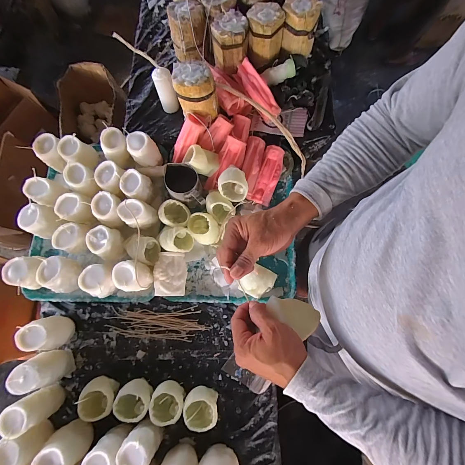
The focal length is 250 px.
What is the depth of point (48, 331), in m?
0.535
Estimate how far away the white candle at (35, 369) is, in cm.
55.1
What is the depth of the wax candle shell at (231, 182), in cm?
62.5
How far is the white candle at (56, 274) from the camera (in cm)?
60.0
